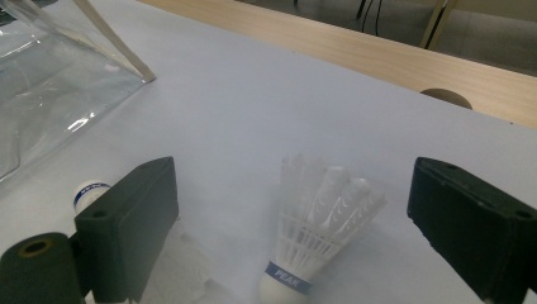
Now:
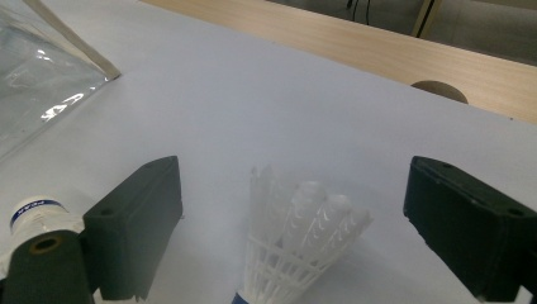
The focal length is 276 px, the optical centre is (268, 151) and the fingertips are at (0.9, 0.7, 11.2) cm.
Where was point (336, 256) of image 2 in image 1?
[356, 231]
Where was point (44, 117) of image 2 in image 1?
[90, 114]
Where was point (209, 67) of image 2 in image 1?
[234, 72]
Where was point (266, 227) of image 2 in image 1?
[297, 206]
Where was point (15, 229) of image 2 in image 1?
[81, 206]
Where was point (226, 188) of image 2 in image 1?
[254, 177]
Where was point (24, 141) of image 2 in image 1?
[74, 134]
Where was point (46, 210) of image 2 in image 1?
[104, 191]
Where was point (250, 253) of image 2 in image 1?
[282, 229]
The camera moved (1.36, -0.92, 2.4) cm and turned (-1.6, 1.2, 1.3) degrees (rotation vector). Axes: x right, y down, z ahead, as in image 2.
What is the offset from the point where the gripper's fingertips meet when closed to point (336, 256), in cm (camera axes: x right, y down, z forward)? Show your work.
In image 1: (356, 231)
Lens distortion: small
With the camera's turn undone = (356, 231) rotated by (1.6, -1.2, -1.3) degrees = (351, 220)
Shift in y = 220 - 256 = -36 px
Pixels from centre = 220 - 151 = 69 px
Depth = (focal length * move down - pixels from centre * move ahead) / shift = (276 * (-0.92) - 69 * 2.4) / (-36) = (-253.92 - 165.6) / (-36) = -419.52 / (-36) = 11.7 cm
Right of the camera = (x - centre x) * depth / focal length = (336 - 268) * 11.7 / 276 = 2.9 cm
Down from the camera = (y - centre y) * depth / focal length = (256 - 151) * 11.7 / 276 = 4.5 cm
From the fingertips = (right, down, depth) - fingertips = (2.9, 4.5, 11.7) - (0.9, 0.7, 11.2) = (2.0, 3.8, 0.5) cm
Would the fingertips close on that exact spot? no
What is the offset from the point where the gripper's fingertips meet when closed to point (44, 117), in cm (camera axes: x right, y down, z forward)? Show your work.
In image 1: (90, 114)
Lens distortion: small
With the camera's turn undone = (90, 114) rotated by (1.6, -1.2, -1.3) degrees = (80, 110)
Shift in x = 80 - 44 = 36 px
Pixels from centre = 80 - 268 = -188 px
Depth = (focal length * move right - pixels from centre * move ahead) / shift = (276 * 1.36 - (-188) * 2.4) / 36 = (375.36 - (-451.2)) / 36 = 826.56 / 36 = 23.0 cm
Right of the camera = (x - centre x) * depth / focal length = (44 - 268) * 23.0 / 276 = -18.7 cm
Down from the camera = (y - centre y) * depth / focal length = (117 - 151) * 23.0 / 276 = -2.8 cm
From the fingertips = (right, down, depth) - fingertips = (-18.7, -2.8, 23.0) - (0.9, 0.7, 11.2) = (-19.6, -3.5, 11.8) cm
Would the fingertips close on that exact spot? no
